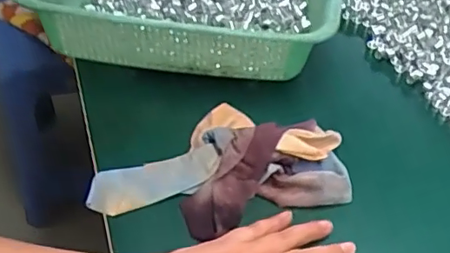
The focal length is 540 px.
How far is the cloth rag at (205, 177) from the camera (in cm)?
44.9
